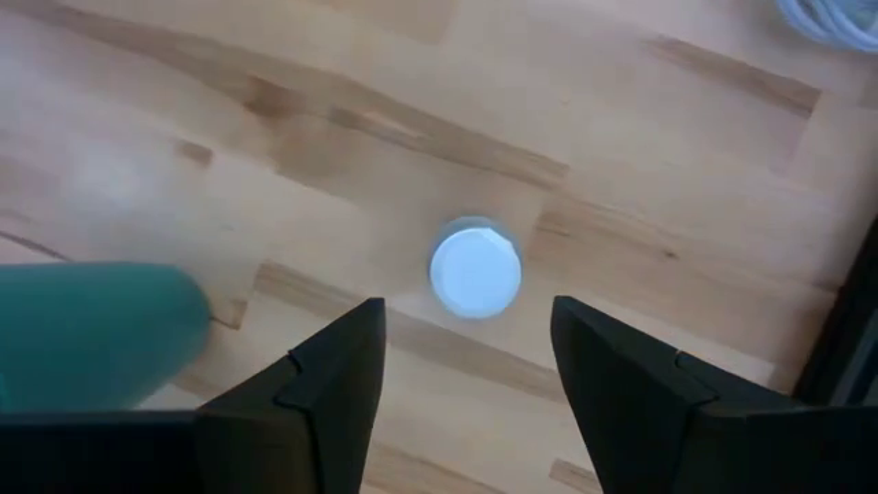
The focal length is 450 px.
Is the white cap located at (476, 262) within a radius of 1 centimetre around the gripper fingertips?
no
